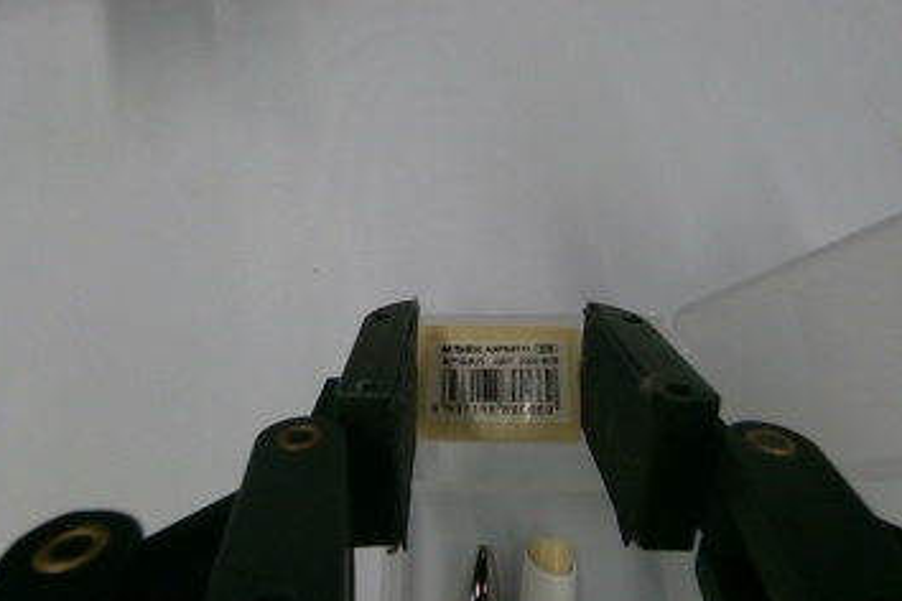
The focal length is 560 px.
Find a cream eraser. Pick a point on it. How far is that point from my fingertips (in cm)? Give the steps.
Where the fingertips would meet: at (488, 337), depth ≈ 11.2 cm
Cream eraser: at (500, 380), depth ≈ 9.4 cm
Ahead = object depth - fingertip depth = 9.4 - 11.2 = -1.8 cm
Right of the fingertips ≈ 0.1 cm
Down from the fingertips ≈ 0.6 cm
Straight-line distance = √(ahead² + right² + down²) = √((-1.8)² + 0.1² + 0.6²) = 1.9 cm
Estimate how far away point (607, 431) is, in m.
0.08
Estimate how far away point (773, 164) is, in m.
0.18
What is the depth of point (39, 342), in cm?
16.7
